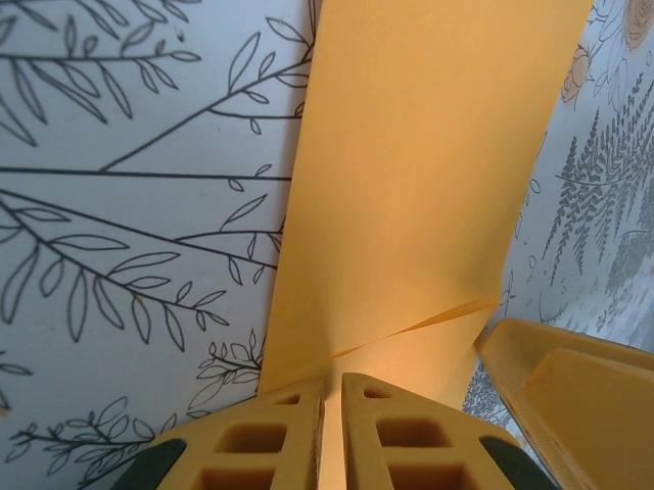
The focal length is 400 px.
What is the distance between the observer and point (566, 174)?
152 millimetres

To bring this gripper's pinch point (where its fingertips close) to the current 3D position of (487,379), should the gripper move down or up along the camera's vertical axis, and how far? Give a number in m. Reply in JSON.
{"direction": "down", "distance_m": 0.022}

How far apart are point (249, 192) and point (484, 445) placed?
0.175 feet

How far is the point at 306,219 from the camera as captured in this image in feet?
0.242

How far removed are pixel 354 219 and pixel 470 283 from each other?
6.3 centimetres

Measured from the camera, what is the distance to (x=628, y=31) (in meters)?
0.148

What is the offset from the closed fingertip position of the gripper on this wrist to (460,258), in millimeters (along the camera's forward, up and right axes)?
(23, 31, 38)

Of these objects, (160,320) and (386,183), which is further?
(386,183)

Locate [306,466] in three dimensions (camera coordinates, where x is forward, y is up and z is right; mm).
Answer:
(60, -33, -2)

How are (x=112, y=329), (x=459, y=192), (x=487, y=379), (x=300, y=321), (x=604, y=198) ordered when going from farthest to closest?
(x=604, y=198), (x=487, y=379), (x=459, y=192), (x=300, y=321), (x=112, y=329)

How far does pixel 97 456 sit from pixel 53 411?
0.012m

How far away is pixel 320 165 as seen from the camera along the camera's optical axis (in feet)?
0.235

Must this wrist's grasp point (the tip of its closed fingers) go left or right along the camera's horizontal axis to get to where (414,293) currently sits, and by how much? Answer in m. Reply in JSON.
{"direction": "right", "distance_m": 0.022}

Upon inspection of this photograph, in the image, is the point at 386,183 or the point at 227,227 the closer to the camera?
the point at 227,227

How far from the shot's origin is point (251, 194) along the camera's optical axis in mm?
65

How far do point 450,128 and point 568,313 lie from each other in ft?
0.598

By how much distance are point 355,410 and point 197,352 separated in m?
0.030

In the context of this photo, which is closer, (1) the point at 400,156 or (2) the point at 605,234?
(1) the point at 400,156

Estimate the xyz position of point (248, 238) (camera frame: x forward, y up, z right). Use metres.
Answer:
(0.067, 0.001, -0.012)

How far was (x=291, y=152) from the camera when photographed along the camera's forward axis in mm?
68

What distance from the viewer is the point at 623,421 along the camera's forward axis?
0.278 ft

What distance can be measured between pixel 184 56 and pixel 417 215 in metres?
0.062

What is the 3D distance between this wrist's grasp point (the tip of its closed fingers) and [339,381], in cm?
0.5

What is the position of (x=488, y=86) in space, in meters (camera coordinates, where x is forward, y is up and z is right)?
(0.098, 0.039, 0.041)

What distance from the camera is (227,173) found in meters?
0.061

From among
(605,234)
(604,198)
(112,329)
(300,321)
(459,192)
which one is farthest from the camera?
(605,234)

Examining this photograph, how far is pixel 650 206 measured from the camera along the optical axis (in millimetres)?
275
